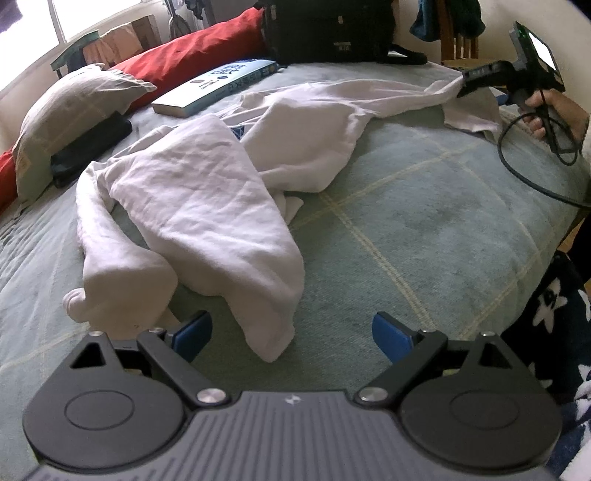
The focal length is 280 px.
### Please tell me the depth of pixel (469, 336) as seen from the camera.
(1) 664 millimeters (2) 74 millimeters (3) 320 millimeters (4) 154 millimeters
4

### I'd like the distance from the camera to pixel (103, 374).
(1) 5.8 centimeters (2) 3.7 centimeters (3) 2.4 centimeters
1

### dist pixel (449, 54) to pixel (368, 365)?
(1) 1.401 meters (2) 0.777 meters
1

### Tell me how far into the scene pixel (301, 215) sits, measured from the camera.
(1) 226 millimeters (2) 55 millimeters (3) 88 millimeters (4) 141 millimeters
1

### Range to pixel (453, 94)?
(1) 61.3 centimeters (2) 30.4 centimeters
2

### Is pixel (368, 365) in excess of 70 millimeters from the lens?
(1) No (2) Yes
2

